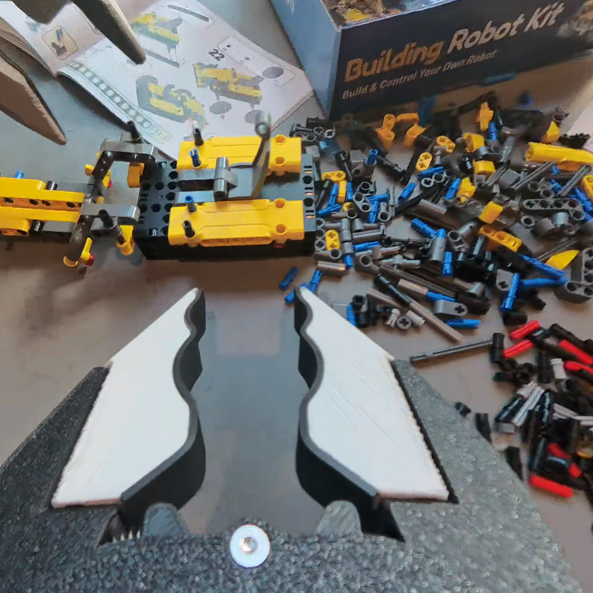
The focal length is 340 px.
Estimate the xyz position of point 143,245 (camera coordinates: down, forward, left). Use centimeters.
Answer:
(-2.9, 19.4, 9.1)

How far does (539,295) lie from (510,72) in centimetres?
17.7

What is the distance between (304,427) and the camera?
0.244 ft

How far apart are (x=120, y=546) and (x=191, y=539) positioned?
0.010 m

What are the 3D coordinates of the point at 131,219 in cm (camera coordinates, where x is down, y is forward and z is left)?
(-4.0, 17.8, 8.9)

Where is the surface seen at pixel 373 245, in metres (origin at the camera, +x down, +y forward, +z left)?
(-0.029, 0.217, -0.044)

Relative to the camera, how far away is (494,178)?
0.232 meters

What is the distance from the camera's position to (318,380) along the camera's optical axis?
89 millimetres

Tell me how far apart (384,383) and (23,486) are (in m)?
0.082

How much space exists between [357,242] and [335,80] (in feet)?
0.347

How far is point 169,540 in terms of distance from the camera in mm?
46

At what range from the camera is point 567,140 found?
25.9 centimetres

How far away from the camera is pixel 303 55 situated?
0.279 metres

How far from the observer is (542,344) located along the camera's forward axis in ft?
0.635

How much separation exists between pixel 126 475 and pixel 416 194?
23.0cm

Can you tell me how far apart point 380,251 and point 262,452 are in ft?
0.426

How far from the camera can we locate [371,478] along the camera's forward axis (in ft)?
0.213

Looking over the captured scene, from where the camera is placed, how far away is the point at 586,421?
173mm
